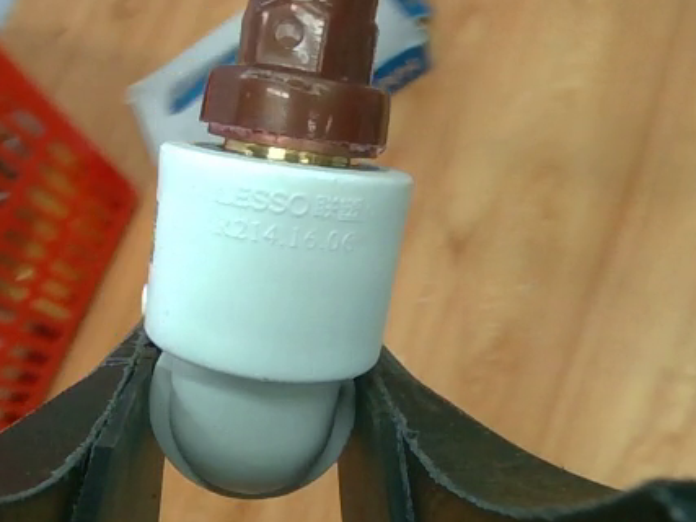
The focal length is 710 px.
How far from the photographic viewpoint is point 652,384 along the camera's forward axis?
35.8cm

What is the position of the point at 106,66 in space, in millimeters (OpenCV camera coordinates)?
(-203, -164, 571)

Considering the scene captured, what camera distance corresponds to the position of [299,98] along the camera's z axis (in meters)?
0.094

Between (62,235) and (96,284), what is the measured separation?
0.058 meters

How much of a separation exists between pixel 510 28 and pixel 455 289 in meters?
0.173

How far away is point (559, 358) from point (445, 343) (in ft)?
0.193

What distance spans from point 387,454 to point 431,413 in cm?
1.1

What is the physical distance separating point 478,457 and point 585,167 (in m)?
0.350

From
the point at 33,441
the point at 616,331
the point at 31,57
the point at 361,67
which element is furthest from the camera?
the point at 31,57

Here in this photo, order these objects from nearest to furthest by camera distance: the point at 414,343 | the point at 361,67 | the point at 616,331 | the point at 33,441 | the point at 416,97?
the point at 33,441
the point at 361,67
the point at 616,331
the point at 414,343
the point at 416,97

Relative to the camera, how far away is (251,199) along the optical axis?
0.091 m

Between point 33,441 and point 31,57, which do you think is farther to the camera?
point 31,57

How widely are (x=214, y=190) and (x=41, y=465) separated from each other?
4.0cm

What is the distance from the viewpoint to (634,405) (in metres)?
0.357

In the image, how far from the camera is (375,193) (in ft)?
0.318

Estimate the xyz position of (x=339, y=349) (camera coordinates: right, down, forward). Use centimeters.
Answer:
(-0.1, 1.2, 10.0)

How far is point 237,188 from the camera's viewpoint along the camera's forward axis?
0.300 feet

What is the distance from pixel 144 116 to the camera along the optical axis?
0.490 metres

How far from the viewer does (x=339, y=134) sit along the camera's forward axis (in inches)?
3.82

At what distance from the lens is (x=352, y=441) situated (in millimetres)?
115

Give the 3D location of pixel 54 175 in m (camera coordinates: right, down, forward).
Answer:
(-0.181, -0.053, 0.415)

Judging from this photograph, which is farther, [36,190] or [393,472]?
[36,190]

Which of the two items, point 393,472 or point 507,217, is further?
point 507,217
